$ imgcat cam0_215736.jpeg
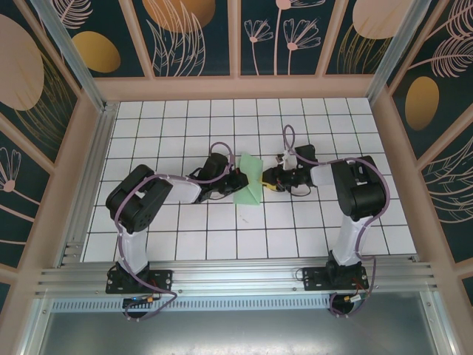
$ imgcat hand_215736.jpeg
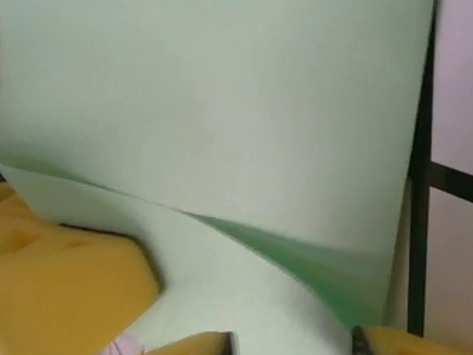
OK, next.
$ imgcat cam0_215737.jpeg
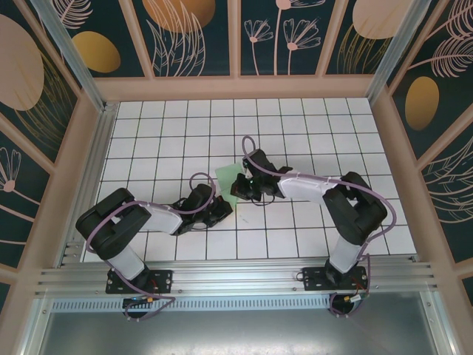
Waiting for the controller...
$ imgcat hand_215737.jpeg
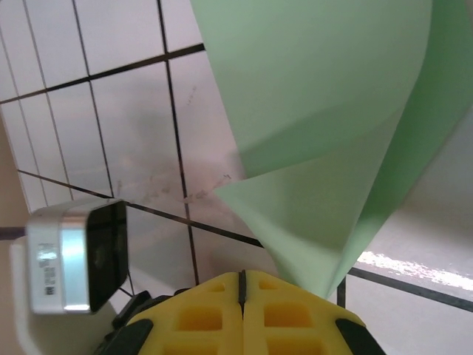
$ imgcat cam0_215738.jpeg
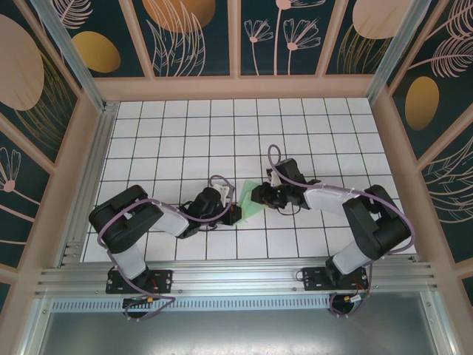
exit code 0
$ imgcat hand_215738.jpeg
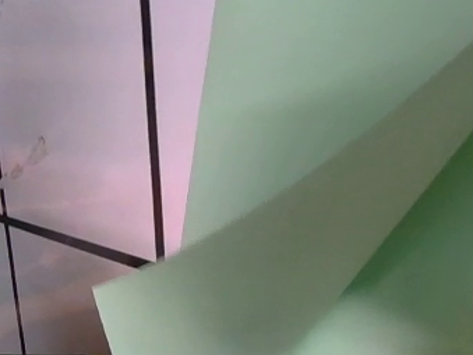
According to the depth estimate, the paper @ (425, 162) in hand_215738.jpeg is 0.09 metres from the camera.
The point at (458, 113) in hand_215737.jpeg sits 0.09 metres from the camera.
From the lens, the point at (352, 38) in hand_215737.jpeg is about 0.10 metres away.
